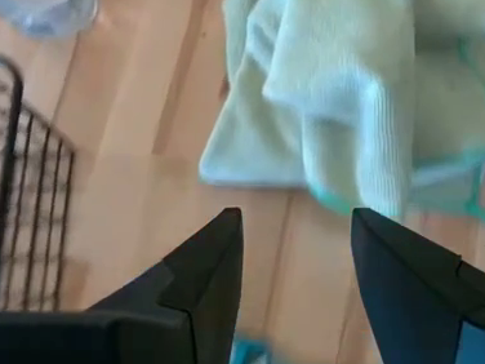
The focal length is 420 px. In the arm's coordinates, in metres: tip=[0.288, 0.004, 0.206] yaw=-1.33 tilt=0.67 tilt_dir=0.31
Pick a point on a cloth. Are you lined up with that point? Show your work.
Cloth: at (373, 63)
Going straight down, the gripper lands at: (291, 268)
Offset right in the picture ≈ 0.045 m
Offset up in the picture ≈ 0.098 m
Picture right, in the arm's axes = (cos(yaw), sin(yaw)) = (cos(-1.33), sin(-1.33)) = (0.238, -0.971)
Picture up, in the arm's axes = (-sin(yaw), cos(yaw)) = (0.971, 0.238)
Move = offset right * picture right + offset up * picture up = 0.045 * (0.238, -0.971) + 0.098 * (0.971, 0.238) = (0.106, -0.020) m
Goal = tip + move = (0.288, 0.004) + (0.106, -0.020) = (0.394, -0.016) m
Length of the move = sqrt(0.106^2 + (-0.020)^2) = 0.108 m
Lined up (within 0.02 m)? 0.108 >= 0.02, so no
